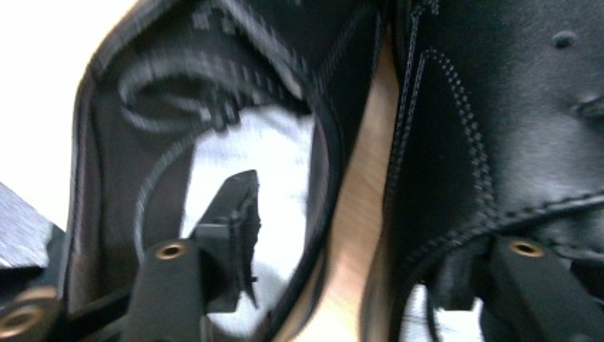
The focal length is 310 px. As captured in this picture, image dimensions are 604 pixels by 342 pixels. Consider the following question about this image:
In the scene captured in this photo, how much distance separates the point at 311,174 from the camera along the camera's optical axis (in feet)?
0.545

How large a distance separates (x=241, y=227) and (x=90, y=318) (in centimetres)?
3.5

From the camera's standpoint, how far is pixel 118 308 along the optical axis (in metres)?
0.067

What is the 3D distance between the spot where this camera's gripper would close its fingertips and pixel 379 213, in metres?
0.059

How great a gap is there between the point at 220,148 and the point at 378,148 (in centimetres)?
8.9

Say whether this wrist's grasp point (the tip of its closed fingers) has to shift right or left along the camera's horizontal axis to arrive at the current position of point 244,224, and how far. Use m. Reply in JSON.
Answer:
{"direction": "left", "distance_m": 0.023}

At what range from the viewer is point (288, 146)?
0.171 metres

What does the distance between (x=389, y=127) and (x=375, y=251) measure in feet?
0.211

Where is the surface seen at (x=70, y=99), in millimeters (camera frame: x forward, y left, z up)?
(204, 154, 48)

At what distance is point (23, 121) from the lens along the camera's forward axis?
21.2cm

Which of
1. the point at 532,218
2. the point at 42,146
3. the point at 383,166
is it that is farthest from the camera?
the point at 42,146

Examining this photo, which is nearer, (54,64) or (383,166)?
(383,166)

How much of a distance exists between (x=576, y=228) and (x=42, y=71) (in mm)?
289

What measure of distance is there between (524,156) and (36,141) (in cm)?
27.3

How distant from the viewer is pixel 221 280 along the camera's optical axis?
0.075m

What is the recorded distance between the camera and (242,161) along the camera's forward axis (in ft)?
0.580

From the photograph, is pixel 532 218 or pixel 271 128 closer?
pixel 532 218

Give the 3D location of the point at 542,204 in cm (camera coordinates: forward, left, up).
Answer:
(6.7, -5.3, -0.7)

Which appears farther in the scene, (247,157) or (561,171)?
(247,157)

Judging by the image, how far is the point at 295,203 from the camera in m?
0.169

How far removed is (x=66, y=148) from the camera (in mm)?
204

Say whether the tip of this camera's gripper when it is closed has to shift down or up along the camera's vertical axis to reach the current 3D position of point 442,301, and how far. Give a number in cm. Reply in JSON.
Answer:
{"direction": "down", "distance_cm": 2.5}

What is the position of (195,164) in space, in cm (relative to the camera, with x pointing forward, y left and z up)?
(18.3, 6.2, 0.4)

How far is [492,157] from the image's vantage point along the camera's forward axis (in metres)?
0.091

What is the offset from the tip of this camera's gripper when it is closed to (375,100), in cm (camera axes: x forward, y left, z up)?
(5.0, -3.0, 4.3)

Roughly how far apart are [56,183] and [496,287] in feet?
0.814

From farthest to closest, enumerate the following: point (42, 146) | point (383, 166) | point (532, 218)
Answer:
point (42, 146) > point (383, 166) > point (532, 218)
